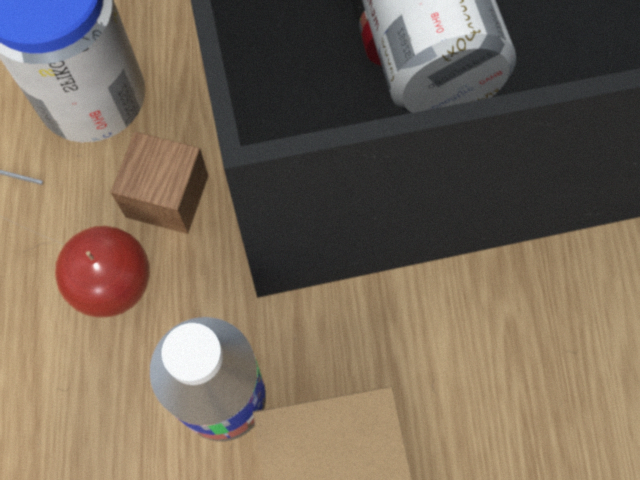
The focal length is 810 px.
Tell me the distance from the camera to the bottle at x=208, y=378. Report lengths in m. 0.422 m
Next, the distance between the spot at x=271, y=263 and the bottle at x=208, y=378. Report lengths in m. 0.114 m
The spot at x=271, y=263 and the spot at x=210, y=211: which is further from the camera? the spot at x=210, y=211
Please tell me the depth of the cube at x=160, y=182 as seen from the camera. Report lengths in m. 0.559 m
